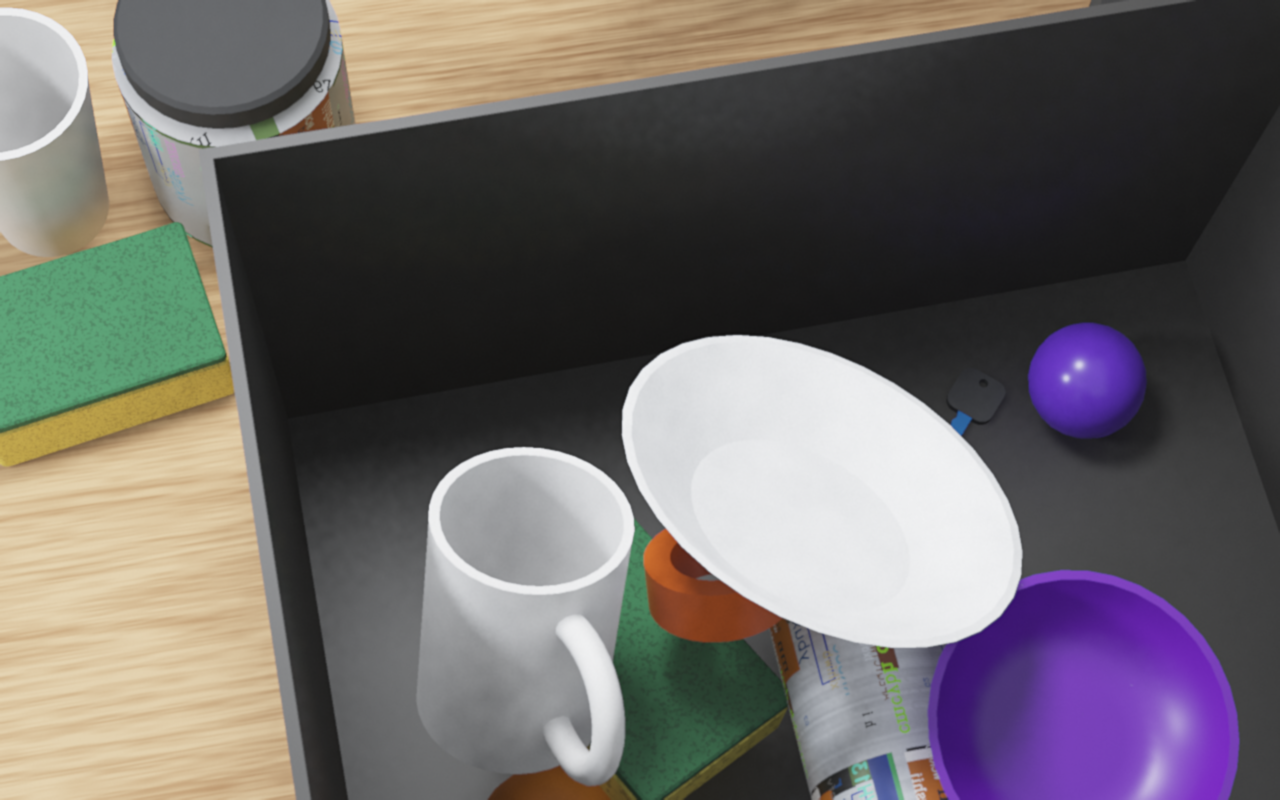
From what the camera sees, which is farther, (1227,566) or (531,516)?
(1227,566)

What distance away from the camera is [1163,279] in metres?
0.93

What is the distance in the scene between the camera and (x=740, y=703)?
760 mm

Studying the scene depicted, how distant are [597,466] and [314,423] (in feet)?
0.39

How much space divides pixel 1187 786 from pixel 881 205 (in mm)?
246

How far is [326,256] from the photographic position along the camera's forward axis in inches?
30.02

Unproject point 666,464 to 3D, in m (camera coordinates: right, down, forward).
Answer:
(0.009, 0.021, 0.712)

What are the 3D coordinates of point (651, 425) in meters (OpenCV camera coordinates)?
(0.004, 0.008, 0.713)

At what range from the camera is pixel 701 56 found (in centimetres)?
96.5

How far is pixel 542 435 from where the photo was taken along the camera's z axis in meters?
0.89

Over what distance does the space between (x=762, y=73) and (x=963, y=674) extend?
0.21 metres

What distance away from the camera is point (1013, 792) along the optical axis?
0.71 meters

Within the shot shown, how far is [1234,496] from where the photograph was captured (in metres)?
0.89

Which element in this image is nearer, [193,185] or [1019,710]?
[1019,710]

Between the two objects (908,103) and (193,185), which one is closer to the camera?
(908,103)

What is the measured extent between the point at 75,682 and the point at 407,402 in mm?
174

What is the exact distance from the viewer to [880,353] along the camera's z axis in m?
0.91
